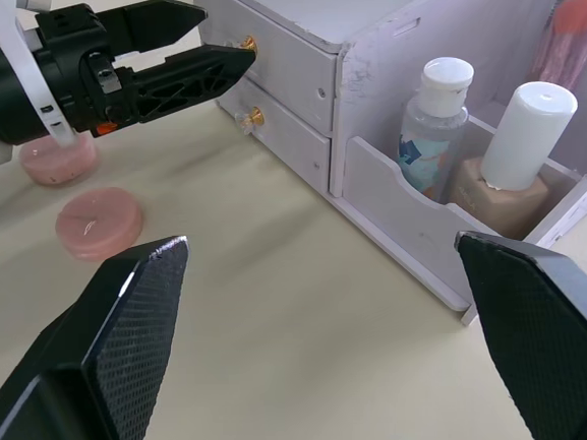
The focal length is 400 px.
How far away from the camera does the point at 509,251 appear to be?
0.265 feet

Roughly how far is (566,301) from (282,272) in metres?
0.189

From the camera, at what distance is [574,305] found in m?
0.065

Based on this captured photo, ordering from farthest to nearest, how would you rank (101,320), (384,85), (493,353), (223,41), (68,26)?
1. (223,41)
2. (384,85)
3. (68,26)
4. (493,353)
5. (101,320)

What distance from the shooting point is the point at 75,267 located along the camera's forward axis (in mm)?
251

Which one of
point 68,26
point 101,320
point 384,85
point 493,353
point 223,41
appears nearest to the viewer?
point 101,320

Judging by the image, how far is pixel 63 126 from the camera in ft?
0.668

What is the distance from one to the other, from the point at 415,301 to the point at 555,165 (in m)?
0.101

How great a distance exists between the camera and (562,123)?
0.548 feet

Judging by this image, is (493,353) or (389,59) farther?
(389,59)

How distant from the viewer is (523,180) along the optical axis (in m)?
0.187

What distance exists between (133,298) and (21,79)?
6.80 inches

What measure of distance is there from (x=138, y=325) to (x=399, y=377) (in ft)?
0.556

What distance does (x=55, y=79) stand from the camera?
0.190 metres

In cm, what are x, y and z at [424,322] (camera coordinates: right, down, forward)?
(7.3, 5.7, 22.4)

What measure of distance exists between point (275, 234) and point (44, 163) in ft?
0.633

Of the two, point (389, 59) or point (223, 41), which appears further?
point (223, 41)

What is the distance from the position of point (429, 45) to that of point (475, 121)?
69 mm

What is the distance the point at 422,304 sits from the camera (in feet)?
0.756

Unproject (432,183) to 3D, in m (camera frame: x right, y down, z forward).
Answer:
(0.077, -0.020, 0.221)

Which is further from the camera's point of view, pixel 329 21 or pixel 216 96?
pixel 216 96

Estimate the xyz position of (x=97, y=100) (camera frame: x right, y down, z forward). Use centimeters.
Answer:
(-10.0, -6.1, 19.9)

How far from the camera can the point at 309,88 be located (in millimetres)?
221
